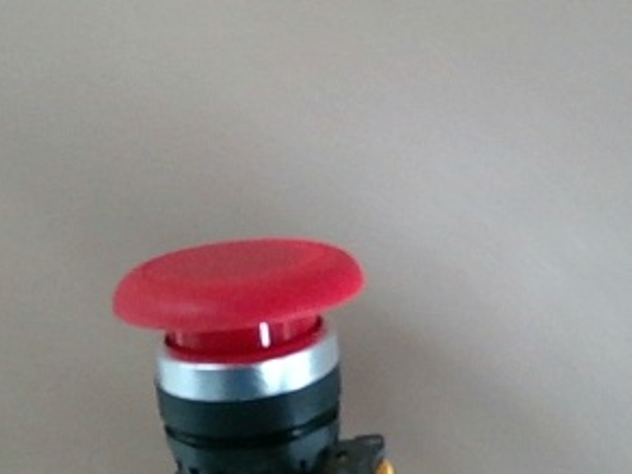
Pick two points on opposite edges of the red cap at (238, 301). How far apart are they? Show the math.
Real span ≈ 4.0 cm
Edge pixels: (113, 308), (353, 295)
Span in pixels = sqrt((353 - 113)^2 + (308 - 295)^2) = 240 px
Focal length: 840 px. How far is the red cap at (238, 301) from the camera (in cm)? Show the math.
Depth = focal length * real span / span in pixels = 840 * 4.0 / 240 = 14.0 cm
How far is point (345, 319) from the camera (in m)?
0.376
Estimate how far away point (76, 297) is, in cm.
38.8
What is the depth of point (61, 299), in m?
0.388
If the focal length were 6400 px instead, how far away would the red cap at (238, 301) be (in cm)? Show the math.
Depth = focal length * real span / span in pixels = 6400 * 4.0 / 240 = 106.7 cm
